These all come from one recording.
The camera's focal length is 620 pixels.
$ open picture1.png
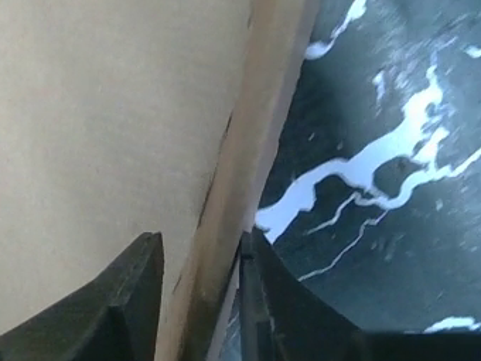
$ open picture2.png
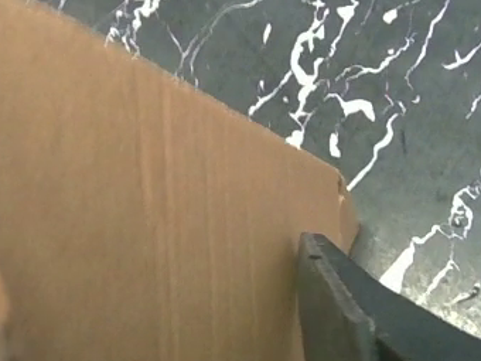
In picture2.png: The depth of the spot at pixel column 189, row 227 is 10.2 cm.
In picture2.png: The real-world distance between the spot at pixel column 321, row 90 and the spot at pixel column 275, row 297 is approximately 16.4 cm.
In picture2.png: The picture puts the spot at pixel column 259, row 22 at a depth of 30.7 cm.
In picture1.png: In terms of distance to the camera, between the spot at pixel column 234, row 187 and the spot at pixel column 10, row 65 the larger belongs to the spot at pixel column 10, row 65.
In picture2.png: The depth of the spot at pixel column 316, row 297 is 11.0 cm.
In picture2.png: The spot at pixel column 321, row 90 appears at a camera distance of 28.8 cm.
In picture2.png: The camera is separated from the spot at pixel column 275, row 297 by 14.2 cm.
